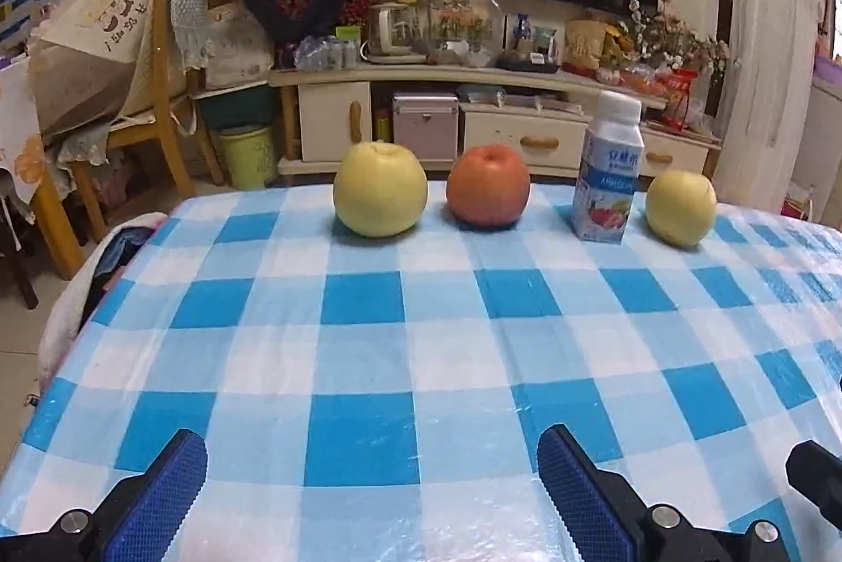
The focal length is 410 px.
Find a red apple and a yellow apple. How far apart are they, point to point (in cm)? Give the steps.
Red apple: pixel (489, 177), depth ~ 32.1 cm
Yellow apple: pixel (381, 186), depth ~ 30.6 cm
Offset across the image ~ 9.2 cm
Depth offset = 32.1 - 30.6 = 1.5 cm
Straight-line distance = sqrt(offset across the image**2 + depth offset**2) = sqrt(9.2**2 + 1.5**2) = 9.3 cm
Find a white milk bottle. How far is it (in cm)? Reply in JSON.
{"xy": [612, 153], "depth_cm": 28.3}
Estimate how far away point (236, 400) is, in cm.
22.3
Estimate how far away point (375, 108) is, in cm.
128.2
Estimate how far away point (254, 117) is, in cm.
132.6
